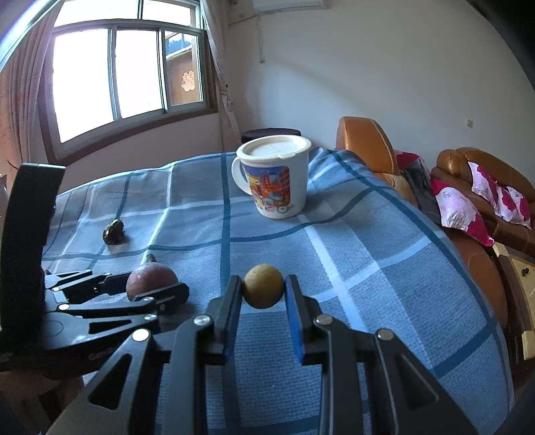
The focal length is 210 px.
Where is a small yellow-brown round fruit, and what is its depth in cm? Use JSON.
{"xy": [262, 281], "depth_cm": 11.3}
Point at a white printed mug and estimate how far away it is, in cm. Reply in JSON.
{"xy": [274, 163], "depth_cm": 22.7}
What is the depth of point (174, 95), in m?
1.58
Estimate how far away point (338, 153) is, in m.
0.33
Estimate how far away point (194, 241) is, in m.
0.26
